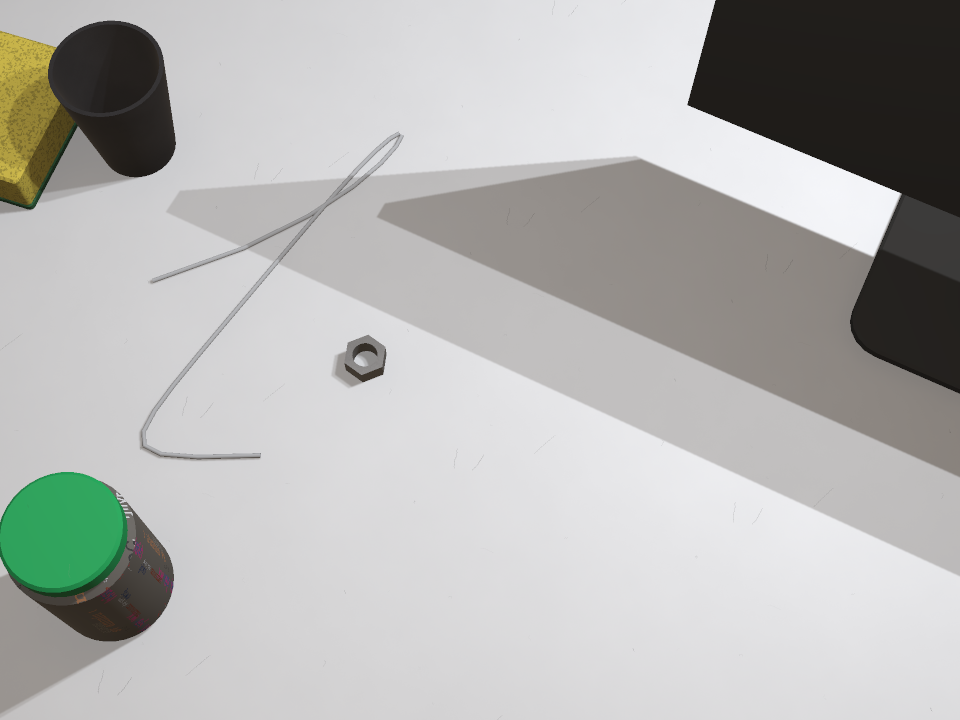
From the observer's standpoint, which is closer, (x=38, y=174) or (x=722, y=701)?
(x=722, y=701)

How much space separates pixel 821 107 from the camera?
0.836 m

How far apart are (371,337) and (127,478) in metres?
0.184

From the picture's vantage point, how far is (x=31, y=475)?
0.870 metres

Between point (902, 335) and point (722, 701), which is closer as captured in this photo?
point (722, 701)

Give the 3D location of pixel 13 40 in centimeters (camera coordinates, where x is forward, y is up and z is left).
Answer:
(95.4, 22.9, 33.5)

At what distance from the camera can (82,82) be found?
0.919 metres

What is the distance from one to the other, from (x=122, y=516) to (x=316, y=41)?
433 mm

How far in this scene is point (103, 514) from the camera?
28.61 inches

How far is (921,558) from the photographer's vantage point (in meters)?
0.854

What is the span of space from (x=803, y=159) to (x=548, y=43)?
0.686 ft

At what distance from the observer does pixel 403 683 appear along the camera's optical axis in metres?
0.821

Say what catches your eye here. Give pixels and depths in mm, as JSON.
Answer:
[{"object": "cup", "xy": [112, 83], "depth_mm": 940}]

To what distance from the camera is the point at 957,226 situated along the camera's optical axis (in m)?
0.936

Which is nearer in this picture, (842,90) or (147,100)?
(842,90)

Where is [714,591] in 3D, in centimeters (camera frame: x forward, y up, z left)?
(84.5, -14.7, -14.9)

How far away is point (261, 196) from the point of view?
0.952 m

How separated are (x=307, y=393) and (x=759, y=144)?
0.375 m
